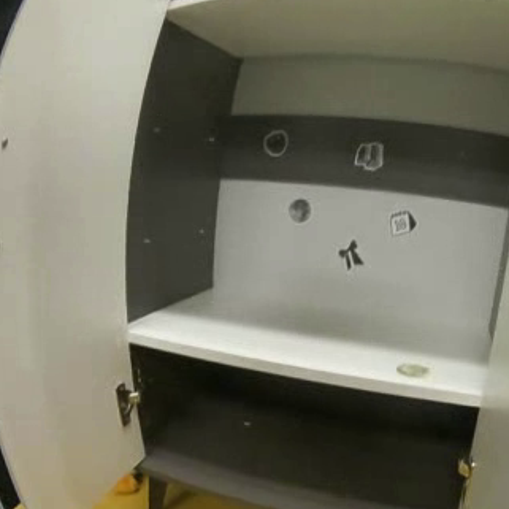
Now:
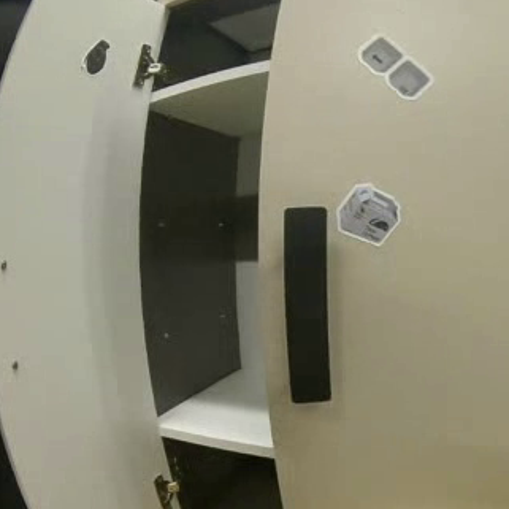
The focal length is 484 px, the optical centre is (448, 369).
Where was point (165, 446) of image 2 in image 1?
[132, 353]
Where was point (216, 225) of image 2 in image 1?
[206, 140]
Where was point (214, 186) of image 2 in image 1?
[211, 102]
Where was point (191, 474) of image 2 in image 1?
[153, 387]
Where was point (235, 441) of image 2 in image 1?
[202, 348]
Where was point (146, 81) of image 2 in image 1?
out of view
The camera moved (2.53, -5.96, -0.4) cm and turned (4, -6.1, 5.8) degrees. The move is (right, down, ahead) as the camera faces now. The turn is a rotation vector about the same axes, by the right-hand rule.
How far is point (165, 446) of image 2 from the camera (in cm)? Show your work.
Match in image 1: (132, 353)
Lens distortion: too large to triangulate
Depth by eye ≈ 53.4 cm
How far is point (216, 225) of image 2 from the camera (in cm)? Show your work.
Match in image 1: (206, 140)
Lens distortion: too large to triangulate
Depth by eye ≈ 61.8 cm
